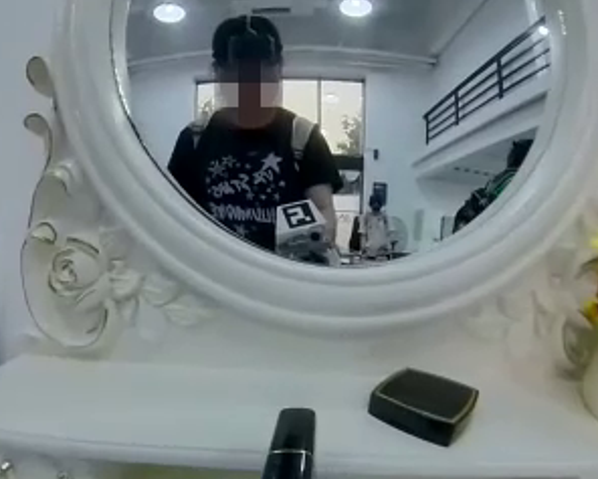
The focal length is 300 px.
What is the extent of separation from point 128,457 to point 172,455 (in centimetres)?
3.1

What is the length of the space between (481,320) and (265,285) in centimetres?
19.2

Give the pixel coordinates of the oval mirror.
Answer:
[342,53]

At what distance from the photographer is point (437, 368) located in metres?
0.246

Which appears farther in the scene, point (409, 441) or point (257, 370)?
point (257, 370)

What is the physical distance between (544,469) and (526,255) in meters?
0.167

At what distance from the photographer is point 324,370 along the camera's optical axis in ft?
0.832

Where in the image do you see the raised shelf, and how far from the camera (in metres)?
(152, 399), 0.201 metres

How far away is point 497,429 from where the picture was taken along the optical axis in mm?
165

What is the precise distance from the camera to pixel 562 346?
23.1 centimetres

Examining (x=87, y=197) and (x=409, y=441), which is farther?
(x=87, y=197)

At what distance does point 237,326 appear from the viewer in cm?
25.8

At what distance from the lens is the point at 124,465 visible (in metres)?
0.188

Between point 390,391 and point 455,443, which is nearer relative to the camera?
point 455,443

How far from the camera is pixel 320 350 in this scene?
254 millimetres

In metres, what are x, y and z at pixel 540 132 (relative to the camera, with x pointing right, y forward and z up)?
(0.243, 0.281, 0.126)

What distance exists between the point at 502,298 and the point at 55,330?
0.441 metres

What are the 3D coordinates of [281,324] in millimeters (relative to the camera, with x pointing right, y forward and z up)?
(-14, 248, -70)

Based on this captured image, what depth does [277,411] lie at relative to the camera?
191 millimetres
